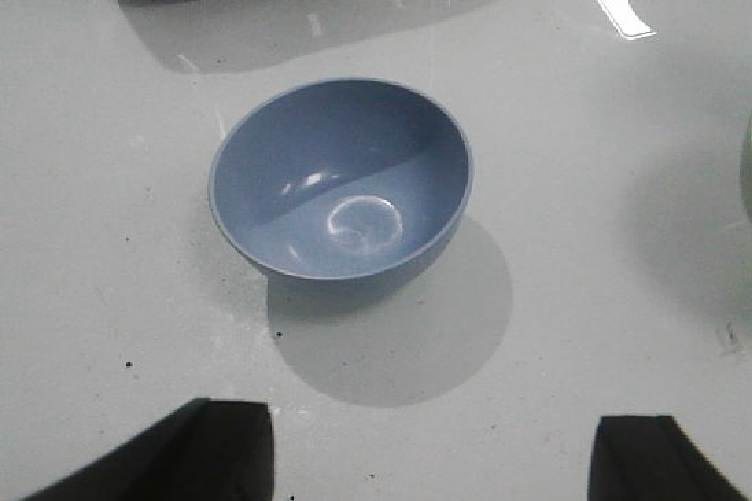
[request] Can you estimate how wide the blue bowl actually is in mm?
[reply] Roughly 134 millimetres.
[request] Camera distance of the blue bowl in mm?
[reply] 408 millimetres or so.
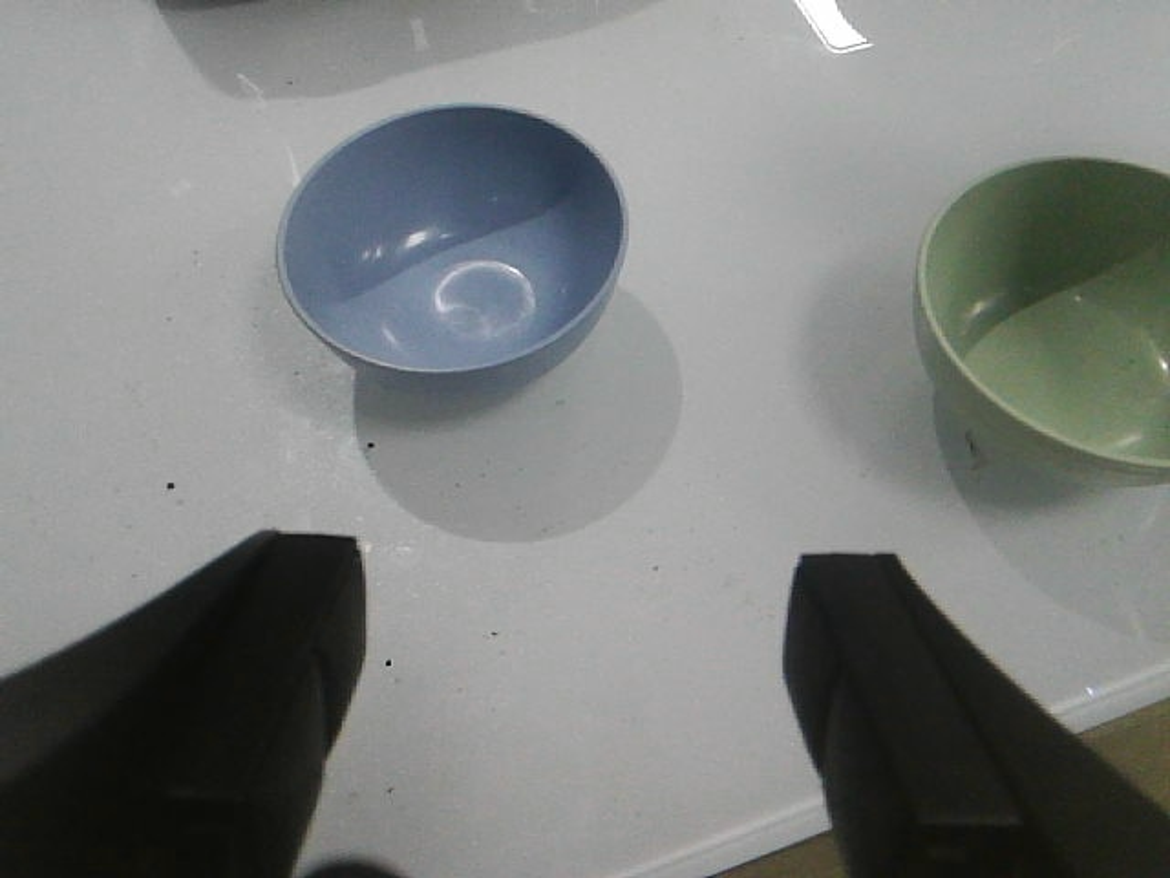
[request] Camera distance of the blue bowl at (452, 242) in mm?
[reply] 408 millimetres or so.
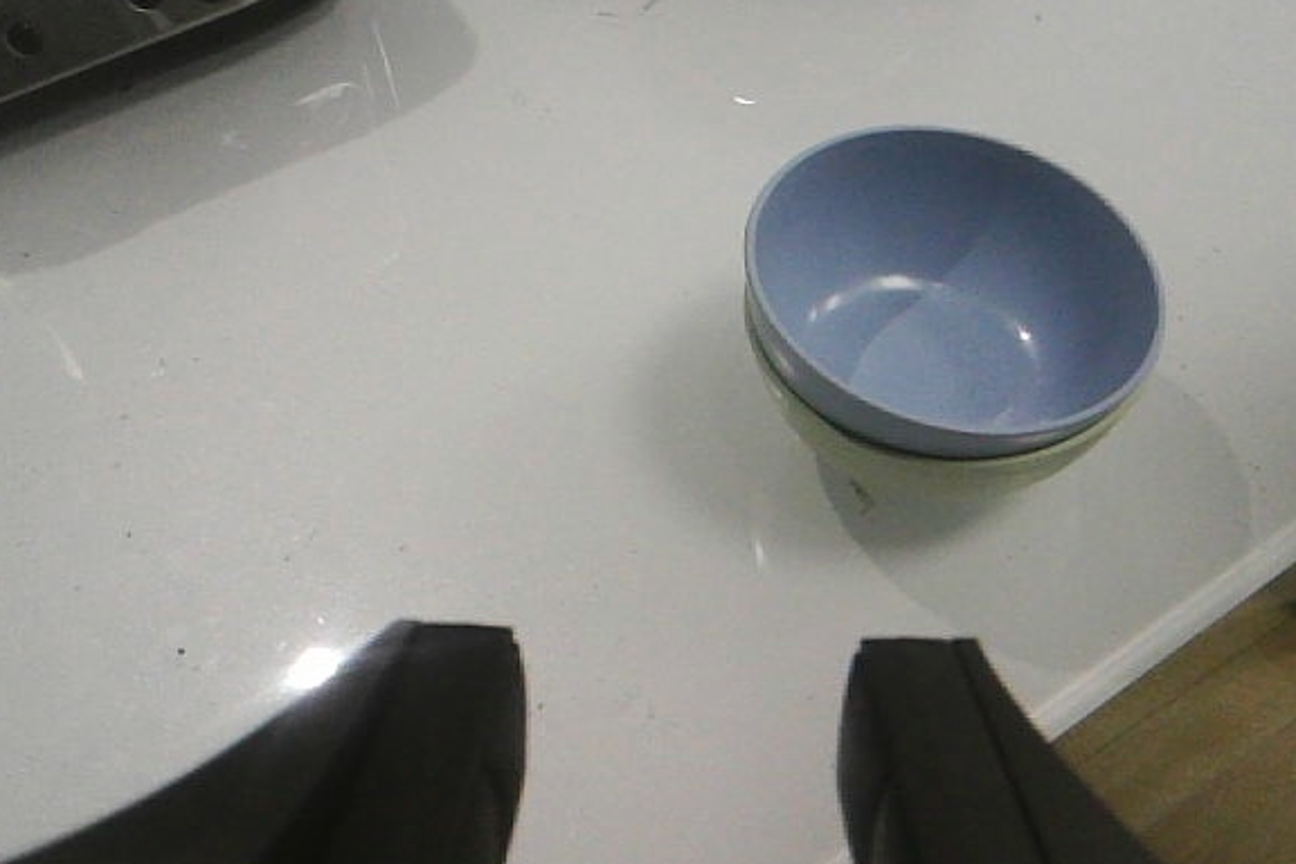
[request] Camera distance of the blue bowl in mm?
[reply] 413 millimetres or so.
